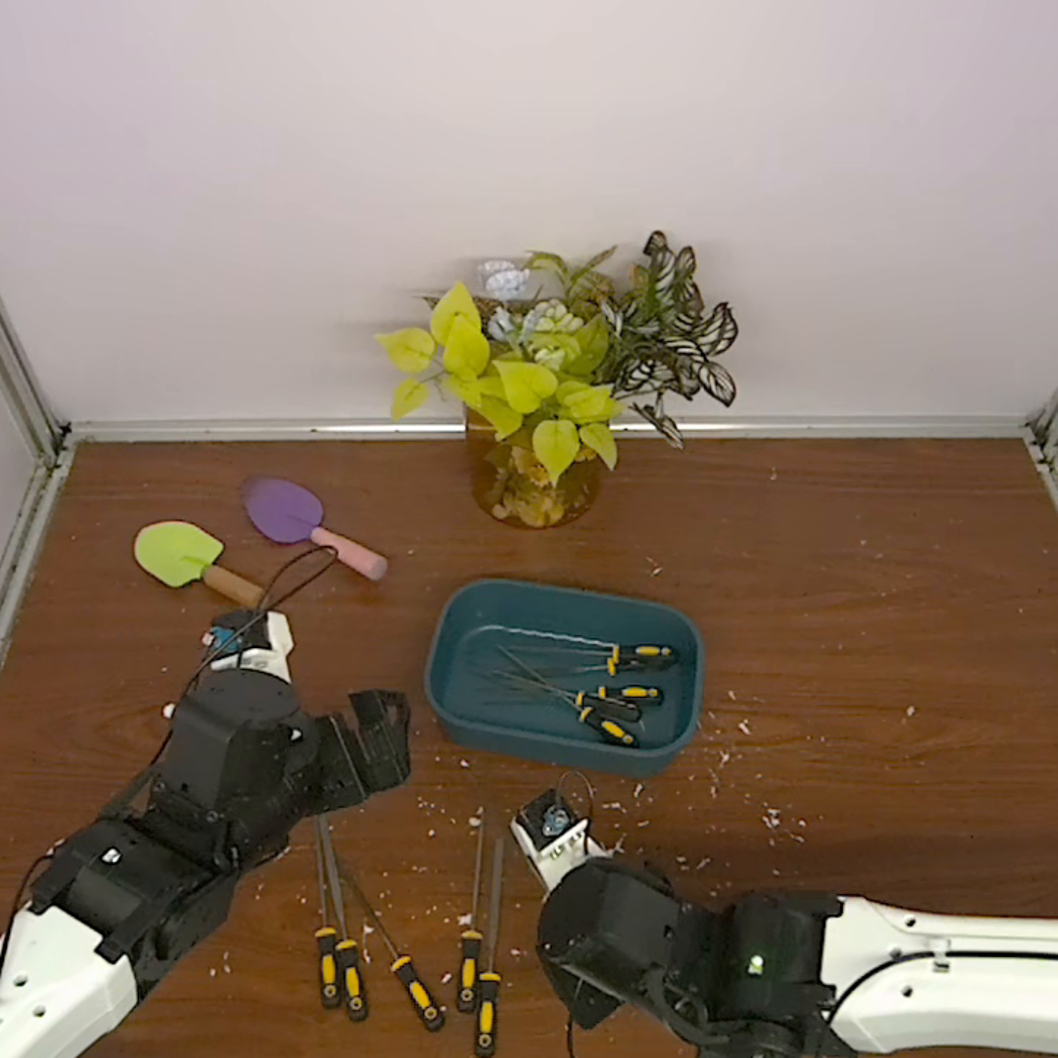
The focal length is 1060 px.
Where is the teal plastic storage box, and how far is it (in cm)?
(581, 685), 100.9 cm
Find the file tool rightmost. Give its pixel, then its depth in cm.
(637, 654), 101.0 cm
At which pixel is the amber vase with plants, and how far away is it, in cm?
(536, 445), 96.5 cm
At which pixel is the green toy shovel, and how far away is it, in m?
(176, 553), 1.134 m
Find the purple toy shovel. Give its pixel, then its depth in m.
(284, 511), 1.171 m
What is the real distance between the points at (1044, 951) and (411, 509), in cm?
79.5
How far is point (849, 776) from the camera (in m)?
0.967
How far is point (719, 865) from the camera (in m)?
0.909
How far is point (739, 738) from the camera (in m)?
0.989
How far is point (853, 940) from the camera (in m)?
0.542
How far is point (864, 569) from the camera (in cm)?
112.4
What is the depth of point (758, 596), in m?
1.095
